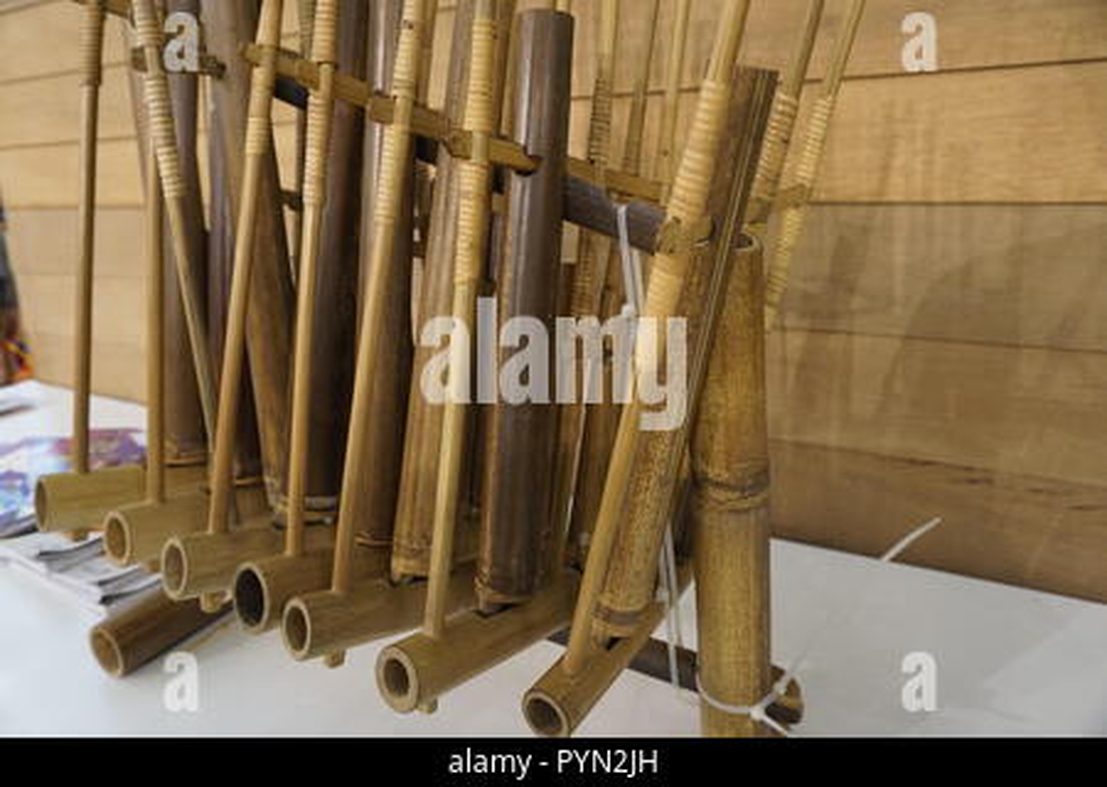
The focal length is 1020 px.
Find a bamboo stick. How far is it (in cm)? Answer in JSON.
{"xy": [731, 512], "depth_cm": 54.3}
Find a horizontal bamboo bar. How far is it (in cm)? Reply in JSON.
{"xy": [365, 613], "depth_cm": 52.2}
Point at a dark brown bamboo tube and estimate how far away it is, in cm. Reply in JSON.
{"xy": [537, 301], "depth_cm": 50.8}
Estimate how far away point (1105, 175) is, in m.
0.728
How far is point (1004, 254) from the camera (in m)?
0.778
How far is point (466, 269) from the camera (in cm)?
48.0
